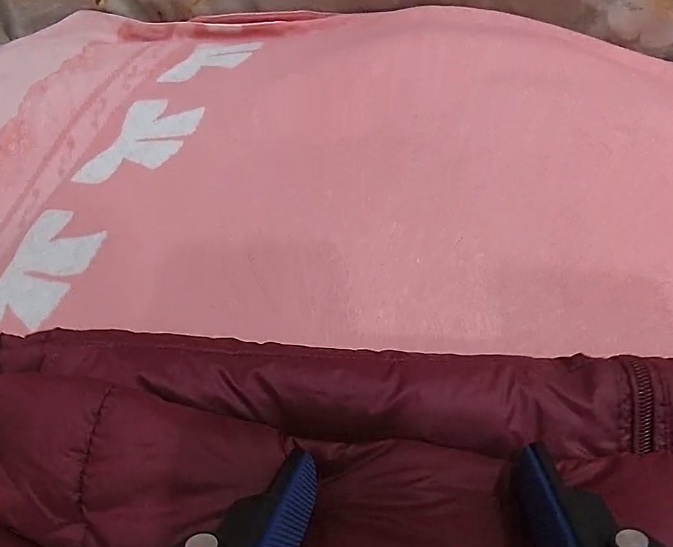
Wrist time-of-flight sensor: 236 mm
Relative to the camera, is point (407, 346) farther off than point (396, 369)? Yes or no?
Yes

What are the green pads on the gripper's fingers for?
The pads are blue, likely for gripping.

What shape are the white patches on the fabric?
Like leaves or petals.

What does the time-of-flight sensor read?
236 mm

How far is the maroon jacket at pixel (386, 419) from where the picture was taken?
Approximately 11.8 cm

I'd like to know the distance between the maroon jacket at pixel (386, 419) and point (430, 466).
Approximately 1.8 cm

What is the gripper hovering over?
It is over a puffy maroon garment next to a smooth pink cloth.

